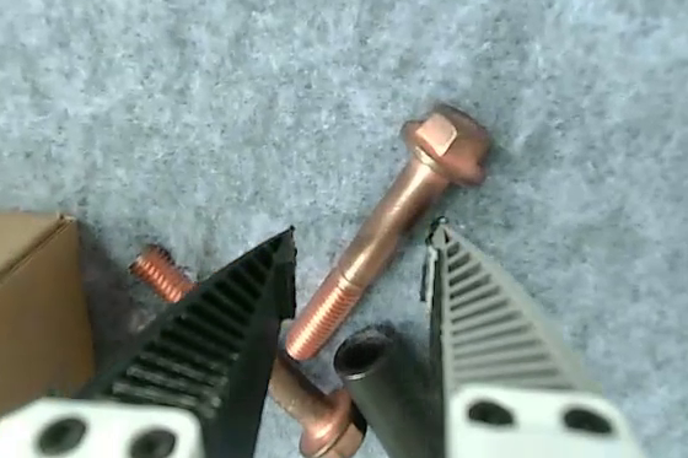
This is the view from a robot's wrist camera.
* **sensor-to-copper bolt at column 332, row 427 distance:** 6 in
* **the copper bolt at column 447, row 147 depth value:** 4 in
